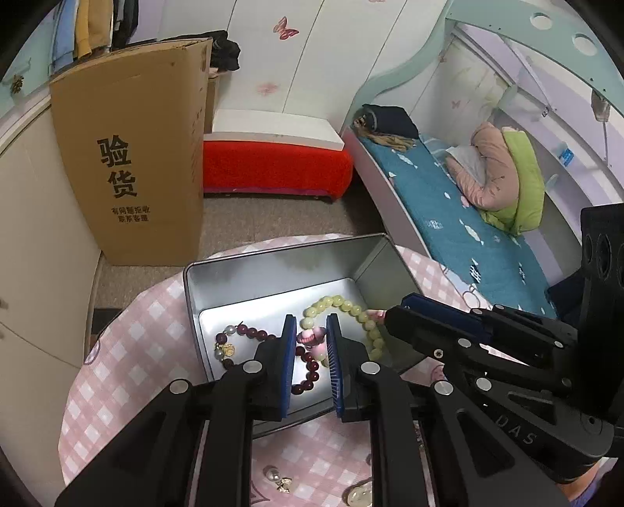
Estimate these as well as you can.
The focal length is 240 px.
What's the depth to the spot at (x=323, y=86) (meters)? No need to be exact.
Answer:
1.09 meters, roughly.
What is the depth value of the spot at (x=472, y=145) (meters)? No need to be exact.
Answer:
The camera is 1.19 meters from the spot at (x=472, y=145).
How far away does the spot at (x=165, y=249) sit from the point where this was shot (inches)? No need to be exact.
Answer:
It's 33 inches away.
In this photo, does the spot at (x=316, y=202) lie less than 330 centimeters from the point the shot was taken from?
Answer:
Yes
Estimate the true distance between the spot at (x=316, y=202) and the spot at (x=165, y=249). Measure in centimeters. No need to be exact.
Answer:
88 centimeters or so.
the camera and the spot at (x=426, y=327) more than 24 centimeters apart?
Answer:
No
